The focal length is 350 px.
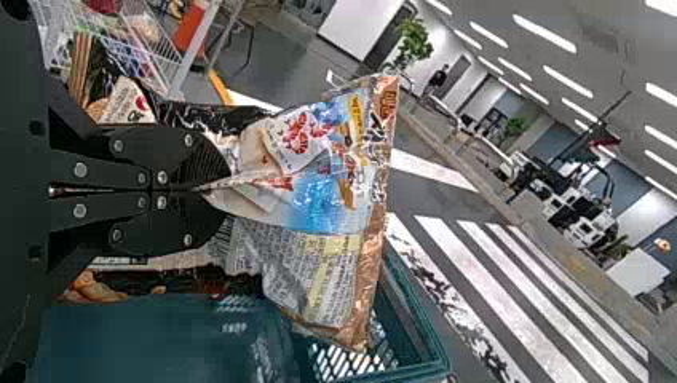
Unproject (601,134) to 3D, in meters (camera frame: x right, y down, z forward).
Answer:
(3.947, -0.830, 5.158)

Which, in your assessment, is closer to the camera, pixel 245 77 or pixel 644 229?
pixel 245 77

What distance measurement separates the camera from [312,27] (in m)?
9.138

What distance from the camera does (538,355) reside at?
8.162 feet

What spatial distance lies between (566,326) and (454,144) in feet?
15.414

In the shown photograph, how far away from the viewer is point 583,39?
5.066 m

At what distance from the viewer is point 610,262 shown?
7.022 meters

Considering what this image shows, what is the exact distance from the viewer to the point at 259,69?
14.929ft

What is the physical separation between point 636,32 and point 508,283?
325.4cm

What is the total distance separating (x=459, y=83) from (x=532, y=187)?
16.421 ft

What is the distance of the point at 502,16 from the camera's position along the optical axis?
22.425 feet

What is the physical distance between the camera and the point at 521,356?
2323 mm

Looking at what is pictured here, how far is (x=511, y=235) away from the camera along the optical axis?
498.6cm

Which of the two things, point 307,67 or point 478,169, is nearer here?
point 307,67

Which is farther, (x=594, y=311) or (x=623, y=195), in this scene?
(x=623, y=195)

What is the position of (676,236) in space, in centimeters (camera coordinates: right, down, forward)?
(1096.3, 153.4, 1116.8)

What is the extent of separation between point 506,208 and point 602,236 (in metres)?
4.226
